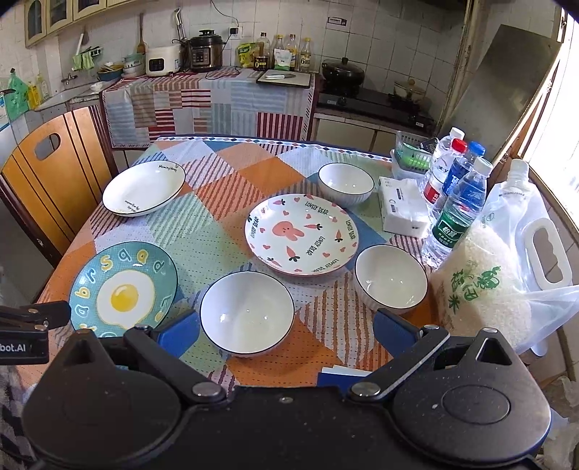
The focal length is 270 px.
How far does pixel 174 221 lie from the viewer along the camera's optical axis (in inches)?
19.73

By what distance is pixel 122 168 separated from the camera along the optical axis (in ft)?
5.36

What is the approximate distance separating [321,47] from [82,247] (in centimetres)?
169.1

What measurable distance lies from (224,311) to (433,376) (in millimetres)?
327

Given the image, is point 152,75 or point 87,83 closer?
point 152,75

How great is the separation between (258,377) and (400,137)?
623 mm

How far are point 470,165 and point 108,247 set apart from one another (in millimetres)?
685

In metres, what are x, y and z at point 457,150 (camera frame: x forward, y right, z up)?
(0.417, 0.332, 0.194)

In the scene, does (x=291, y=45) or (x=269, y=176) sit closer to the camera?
(x=269, y=176)

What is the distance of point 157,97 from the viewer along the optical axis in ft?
4.14

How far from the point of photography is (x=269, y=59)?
1.35 m

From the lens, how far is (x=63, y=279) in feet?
1.26

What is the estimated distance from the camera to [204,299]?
331mm

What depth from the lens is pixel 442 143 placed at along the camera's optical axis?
1.584 ft

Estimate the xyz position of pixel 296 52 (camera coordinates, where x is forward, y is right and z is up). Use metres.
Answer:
(1.352, 0.073, 1.241)

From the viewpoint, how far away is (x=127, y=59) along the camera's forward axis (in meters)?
1.28

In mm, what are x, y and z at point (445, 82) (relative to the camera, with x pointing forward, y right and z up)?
(1187, 976, 1028)

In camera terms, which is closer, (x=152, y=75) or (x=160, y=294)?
(x=160, y=294)

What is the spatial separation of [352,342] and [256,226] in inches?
10.10

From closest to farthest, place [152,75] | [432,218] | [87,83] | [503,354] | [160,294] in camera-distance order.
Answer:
[503,354] < [160,294] < [432,218] < [152,75] < [87,83]

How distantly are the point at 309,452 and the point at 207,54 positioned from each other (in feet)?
5.80

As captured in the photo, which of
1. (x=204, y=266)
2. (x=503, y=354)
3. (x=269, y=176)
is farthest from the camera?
(x=269, y=176)

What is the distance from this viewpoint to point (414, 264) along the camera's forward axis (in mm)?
396
